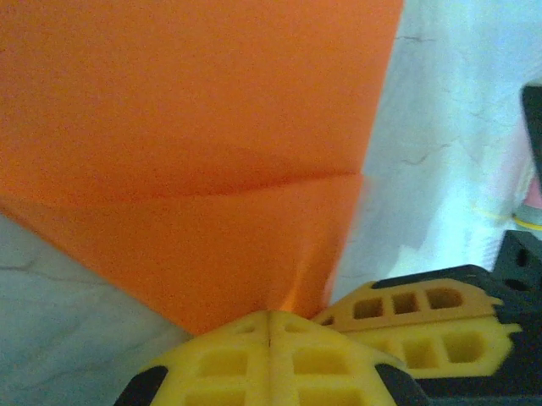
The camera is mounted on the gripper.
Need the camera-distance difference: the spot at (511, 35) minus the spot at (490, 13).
Depth difference is 3.5 cm.
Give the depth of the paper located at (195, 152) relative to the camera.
6.6 cm.
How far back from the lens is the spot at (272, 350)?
The spot at (272, 350) sits about 6.8 cm away.
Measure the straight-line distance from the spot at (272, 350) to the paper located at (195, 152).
About 4.3 cm, straight-line.
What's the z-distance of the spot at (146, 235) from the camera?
Roughly 6.3 cm from the viewpoint.
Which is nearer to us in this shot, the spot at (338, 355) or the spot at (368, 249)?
The spot at (338, 355) sits closer.
